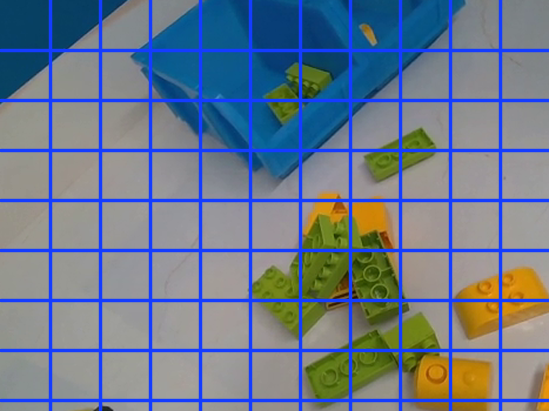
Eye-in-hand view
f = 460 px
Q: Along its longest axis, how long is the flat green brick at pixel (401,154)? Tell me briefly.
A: 6.5 centimetres, roughly.
